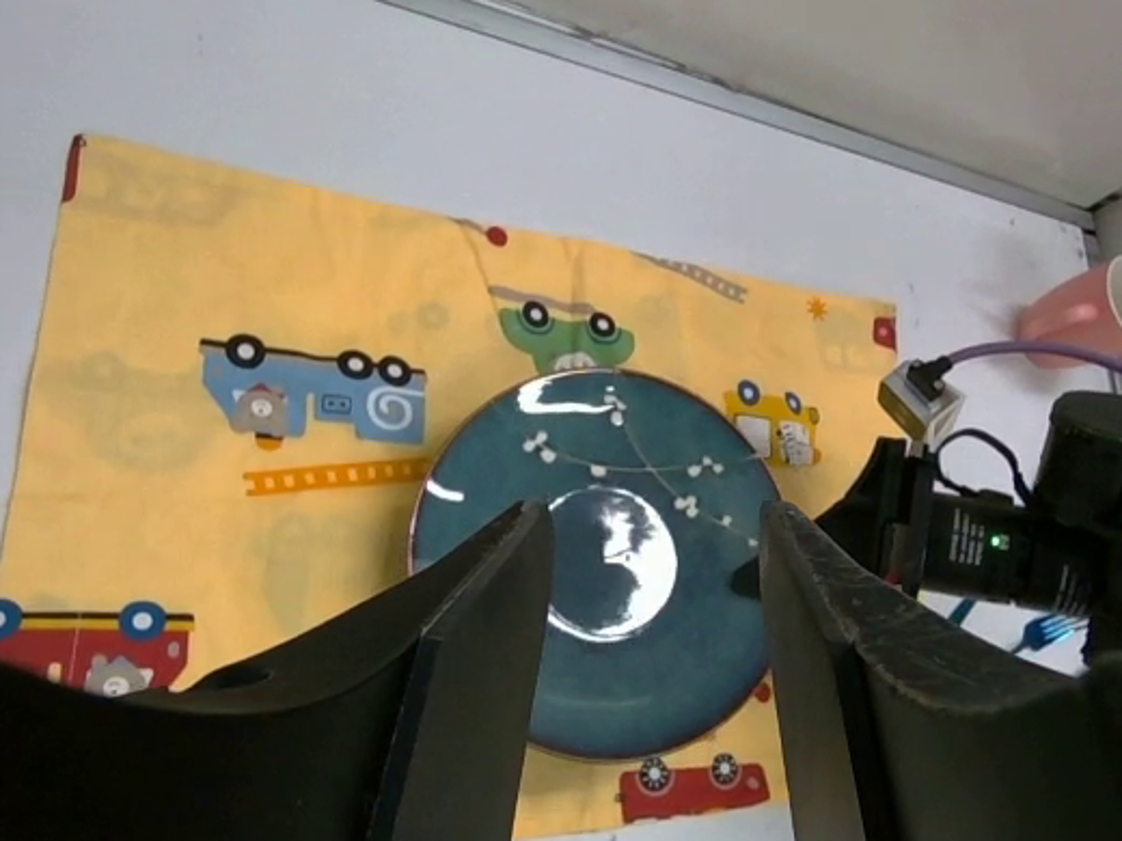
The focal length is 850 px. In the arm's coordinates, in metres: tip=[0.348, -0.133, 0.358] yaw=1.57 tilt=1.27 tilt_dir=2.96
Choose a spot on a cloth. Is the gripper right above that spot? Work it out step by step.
Cloth: pixel (186, 488)
Where the gripper would land: (342, 646)
Gap right in the picture ≈ -0.082 m
Gap up in the picture ≈ 0.073 m
Picture right, in the arm's axes = (cos(yaw), sin(yaw)) = (cos(1.57), sin(1.57)) = (0.001, 1.000)
Picture up, in the arm's axes = (-sin(yaw), cos(yaw)) = (-1.000, 0.001)
Move = gap right × picture right + gap up × picture up = -0.082 × (0.001, 1.000) + 0.073 × (-1.000, 0.001) = (-0.073, -0.082) m
New position = tip + move = (0.348, -0.133) + (-0.073, -0.082) = (0.275, -0.215) m
Distance to move = √((-0.073)² + (-0.082)²) = 0.110 m
Lined up (within 0.02 m)? 0.110 ≥ 0.02, so no
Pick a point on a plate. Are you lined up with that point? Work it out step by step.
Plate: pixel (657, 488)
Where the gripper would land: (342, 646)
Gap right in the picture ≈ 0.176 m
Gap up in the picture ≈ 0.102 m
Picture right, in the arm's axes = (cos(yaw), sin(yaw)) = (cos(1.57), sin(1.57)) = (0.001, 1.000)
Picture up, in the arm's axes = (-sin(yaw), cos(yaw)) = (-1.000, 0.001)
Move = gap right × picture right + gap up × picture up = 0.176 × (0.001, 1.000) + 0.102 × (-1.000, 0.001) = (-0.102, 0.176) m
New position = tip + move = (0.348, -0.133) + (-0.102, 0.176) = (0.246, 0.043) m
Distance to move = √((-0.102)² + 0.176²) = 0.203 m
Lined up (within 0.02 m)? 0.203 ≥ 0.02, so no
